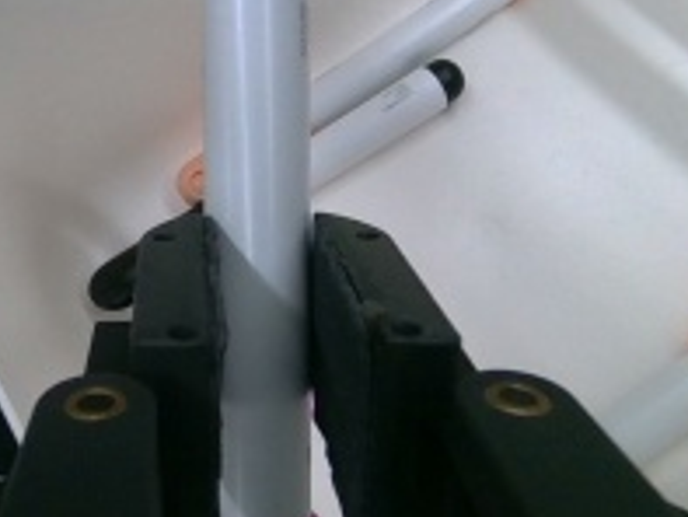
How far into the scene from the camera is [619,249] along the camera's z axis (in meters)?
0.237

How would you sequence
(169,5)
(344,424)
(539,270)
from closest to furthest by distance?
(344,424), (169,5), (539,270)

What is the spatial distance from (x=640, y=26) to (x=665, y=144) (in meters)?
0.039

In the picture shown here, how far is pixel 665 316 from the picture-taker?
233mm

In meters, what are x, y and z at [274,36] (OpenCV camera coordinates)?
(-0.009, -0.027, 0.092)

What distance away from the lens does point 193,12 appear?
0.663 ft

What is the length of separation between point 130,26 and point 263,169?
11.8cm

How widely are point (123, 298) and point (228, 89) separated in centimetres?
15.5

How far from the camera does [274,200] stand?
3.63 inches

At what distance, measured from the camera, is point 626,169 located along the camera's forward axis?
243 millimetres

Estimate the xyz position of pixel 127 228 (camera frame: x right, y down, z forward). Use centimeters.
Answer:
(-7.0, -1.0, 24.0)

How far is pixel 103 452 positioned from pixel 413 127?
0.197m

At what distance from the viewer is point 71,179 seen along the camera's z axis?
8.61 inches

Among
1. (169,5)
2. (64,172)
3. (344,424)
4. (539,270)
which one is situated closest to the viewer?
(344,424)

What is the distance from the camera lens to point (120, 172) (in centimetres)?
23.2

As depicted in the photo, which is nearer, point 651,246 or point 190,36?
point 190,36

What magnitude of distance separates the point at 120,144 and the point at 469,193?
0.107 metres

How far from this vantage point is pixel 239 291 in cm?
9.2

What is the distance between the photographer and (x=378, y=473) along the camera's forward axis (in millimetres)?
77

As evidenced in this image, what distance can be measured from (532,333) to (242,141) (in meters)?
0.157

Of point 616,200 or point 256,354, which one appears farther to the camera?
point 616,200

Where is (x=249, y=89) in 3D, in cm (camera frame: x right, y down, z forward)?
(-1.2, -2.1, 9.1)
